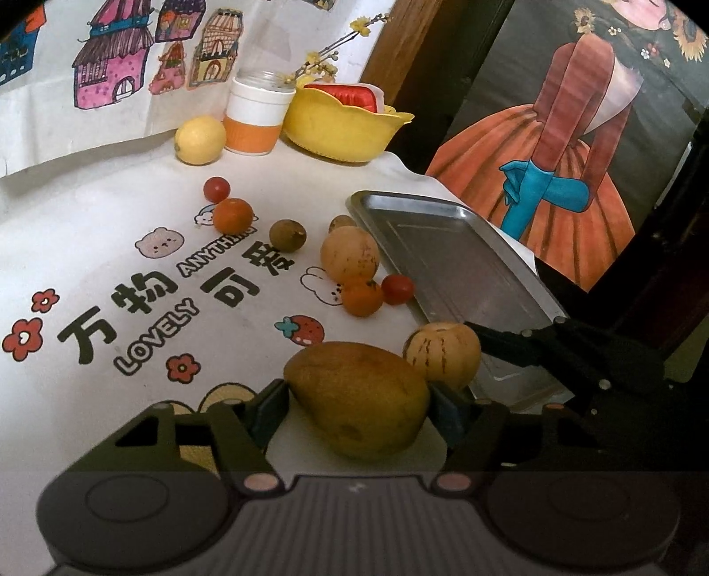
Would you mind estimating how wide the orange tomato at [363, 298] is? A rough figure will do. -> Around 0.03m across.
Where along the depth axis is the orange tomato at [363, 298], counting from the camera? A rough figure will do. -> 0.22m, roughly.
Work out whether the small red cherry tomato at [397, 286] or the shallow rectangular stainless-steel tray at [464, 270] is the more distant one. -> The shallow rectangular stainless-steel tray.
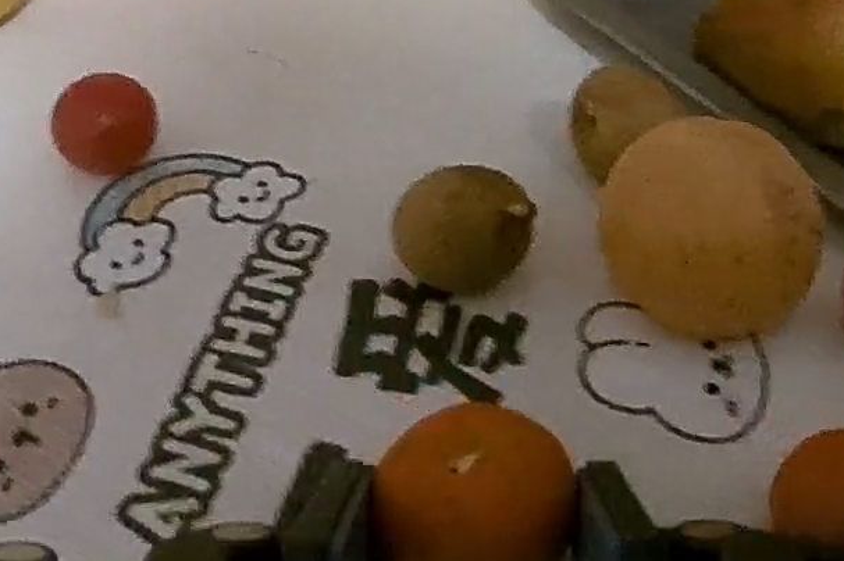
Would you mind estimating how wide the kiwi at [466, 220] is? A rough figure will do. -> Around 0.03m across.
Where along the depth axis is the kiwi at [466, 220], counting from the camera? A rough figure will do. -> 0.20m, roughly.
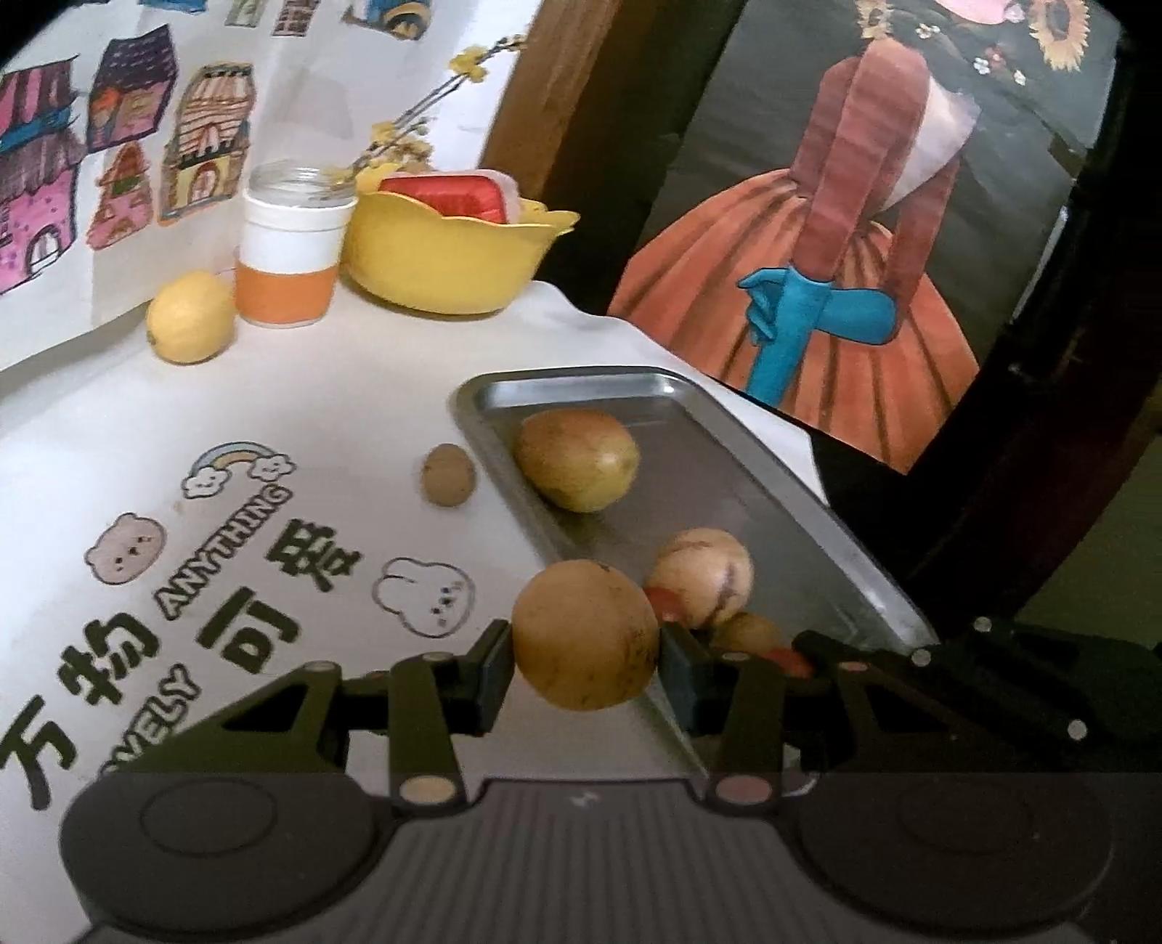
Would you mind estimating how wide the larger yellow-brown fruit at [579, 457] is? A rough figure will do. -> Around 0.06m across.
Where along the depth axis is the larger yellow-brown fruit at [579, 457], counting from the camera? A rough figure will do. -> 0.25m, roughly.
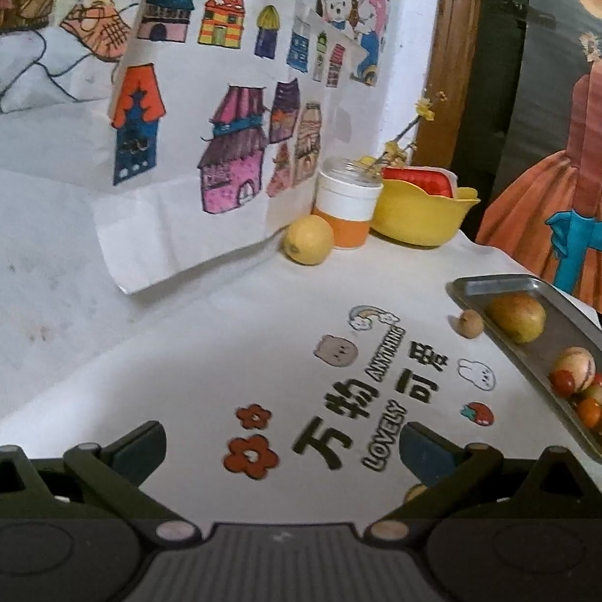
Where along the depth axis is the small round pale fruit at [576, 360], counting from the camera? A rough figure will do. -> 0.27m, roughly.
